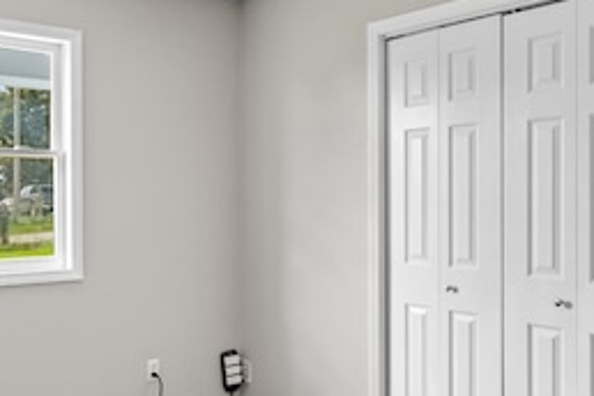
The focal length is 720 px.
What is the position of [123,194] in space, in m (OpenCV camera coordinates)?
(-0.97, -0.02, 3.92)

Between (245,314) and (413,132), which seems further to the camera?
(245,314)

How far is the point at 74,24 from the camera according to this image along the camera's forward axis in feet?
12.2

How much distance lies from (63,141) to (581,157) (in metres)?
2.53

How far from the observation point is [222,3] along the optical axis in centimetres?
434

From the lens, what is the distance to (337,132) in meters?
3.75

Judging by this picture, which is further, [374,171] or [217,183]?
[217,183]

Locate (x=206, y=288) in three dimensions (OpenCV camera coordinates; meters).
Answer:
(-0.55, 0.55, 4.26)

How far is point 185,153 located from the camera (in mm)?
4177

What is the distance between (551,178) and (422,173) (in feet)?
2.14

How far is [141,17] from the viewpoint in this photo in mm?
3993

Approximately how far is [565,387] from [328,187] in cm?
155

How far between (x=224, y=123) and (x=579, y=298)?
2338mm

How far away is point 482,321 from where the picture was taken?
3108mm

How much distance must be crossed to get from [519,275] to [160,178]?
2.07 metres

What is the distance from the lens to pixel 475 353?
314 cm

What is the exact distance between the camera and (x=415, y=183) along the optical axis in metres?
3.39

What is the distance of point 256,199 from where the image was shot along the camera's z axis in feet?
14.1

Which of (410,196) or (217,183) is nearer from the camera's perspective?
(410,196)

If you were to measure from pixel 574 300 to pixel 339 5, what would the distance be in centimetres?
188

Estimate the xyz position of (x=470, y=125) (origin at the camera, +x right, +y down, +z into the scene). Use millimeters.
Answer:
(747, -312, 3153)
